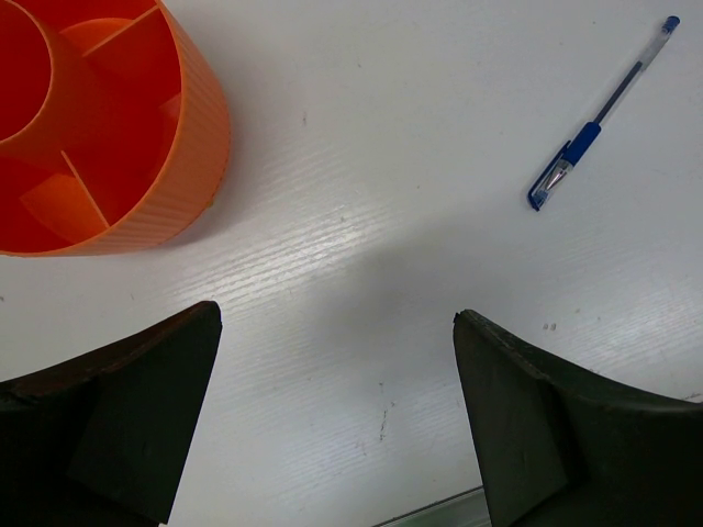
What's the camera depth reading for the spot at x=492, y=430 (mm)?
roughly 108 millimeters
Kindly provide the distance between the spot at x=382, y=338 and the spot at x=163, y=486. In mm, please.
roughly 191 millimeters
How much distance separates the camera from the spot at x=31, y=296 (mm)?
roughly 292 millimeters
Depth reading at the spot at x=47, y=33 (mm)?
roughly 170 millimeters
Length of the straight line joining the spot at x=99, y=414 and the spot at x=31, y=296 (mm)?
roughly 272 millimeters
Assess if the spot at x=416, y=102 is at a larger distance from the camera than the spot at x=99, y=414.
yes
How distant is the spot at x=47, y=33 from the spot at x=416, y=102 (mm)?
roughly 198 millimeters
